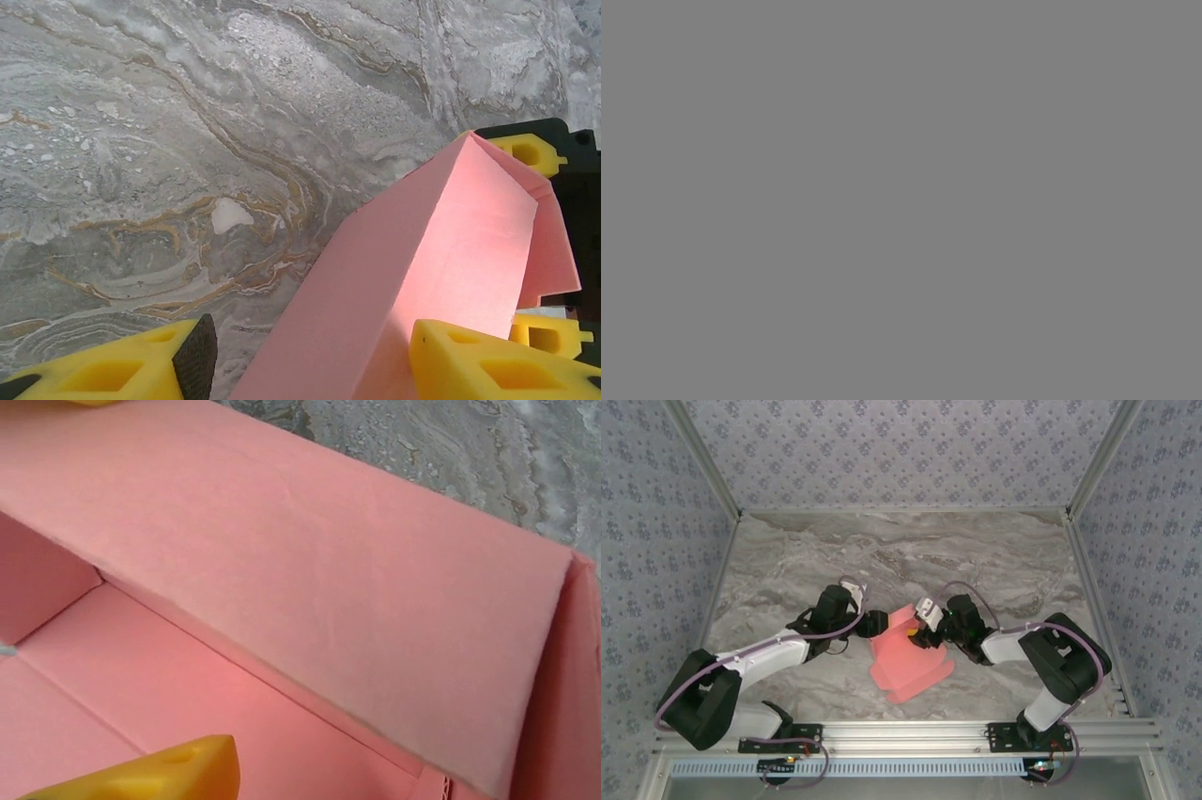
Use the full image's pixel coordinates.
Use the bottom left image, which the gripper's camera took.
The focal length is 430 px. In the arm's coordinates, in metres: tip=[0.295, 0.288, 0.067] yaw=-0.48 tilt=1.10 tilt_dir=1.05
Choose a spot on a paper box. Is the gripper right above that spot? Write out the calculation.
Paper box: at (328, 599)
Where the gripper would land: (356, 750)
Gap right in the picture: about -0.008 m
Gap up in the picture: about 0.006 m
Picture right, in the arm's axes = (cos(yaw), sin(yaw)) = (cos(-0.48), sin(-0.48)) = (0.887, -0.462)
Picture up, in the arm's axes = (-sin(yaw), cos(yaw)) = (0.462, 0.887)
Move = gap right * picture right + gap up * picture up = -0.008 * (0.887, -0.462) + 0.006 * (0.462, 0.887) = (-0.004, 0.009) m
New position = tip + move = (0.295, 0.288) + (-0.004, 0.009) = (0.291, 0.297) m
Length of the move = sqrt((-0.004)^2 + 0.009^2) = 0.010 m
Lined up (within 0.02 m)? 0.010 < 0.02, so yes
